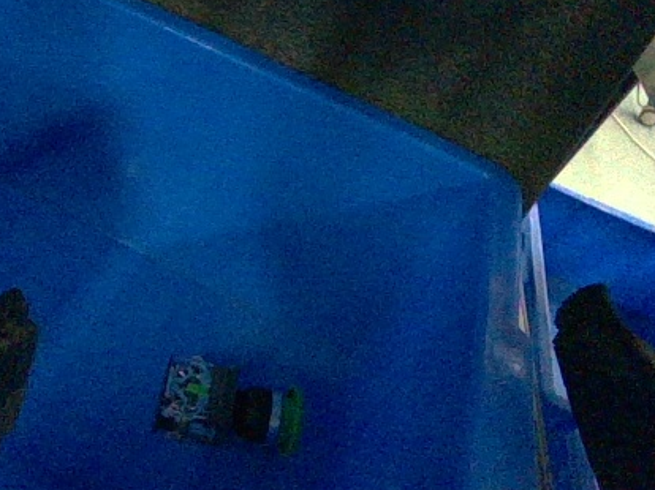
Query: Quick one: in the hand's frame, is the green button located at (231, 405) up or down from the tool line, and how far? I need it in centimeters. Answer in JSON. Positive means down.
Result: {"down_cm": 20.2}
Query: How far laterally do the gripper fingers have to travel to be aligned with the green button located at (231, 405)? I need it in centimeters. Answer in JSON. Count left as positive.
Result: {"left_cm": 1.4}
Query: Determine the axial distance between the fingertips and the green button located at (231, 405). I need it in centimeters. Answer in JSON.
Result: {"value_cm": 14.8}
